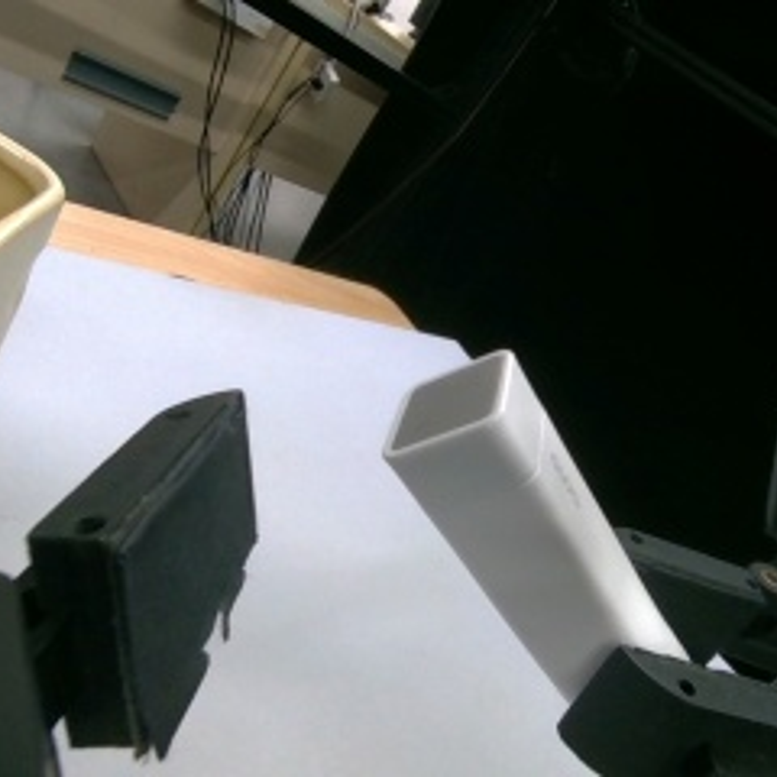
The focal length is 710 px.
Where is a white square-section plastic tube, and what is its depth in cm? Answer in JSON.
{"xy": [477, 454], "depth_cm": 10.3}
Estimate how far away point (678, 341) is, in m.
1.304
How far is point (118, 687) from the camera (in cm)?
6.7
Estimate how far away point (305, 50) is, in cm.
149.9
